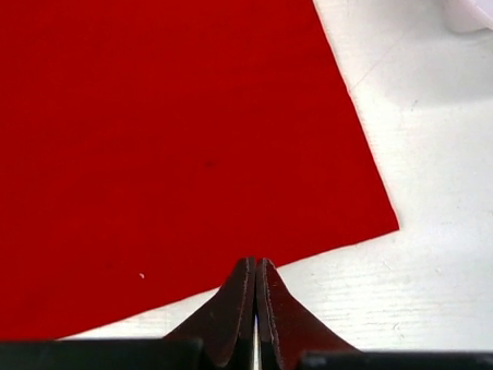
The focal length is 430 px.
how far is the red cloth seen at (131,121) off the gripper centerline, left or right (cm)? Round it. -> left 9 centimetres
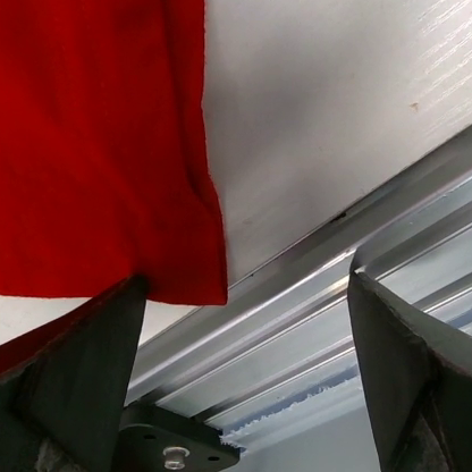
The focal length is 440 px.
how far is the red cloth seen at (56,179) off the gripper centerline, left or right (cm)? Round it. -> left 5 centimetres
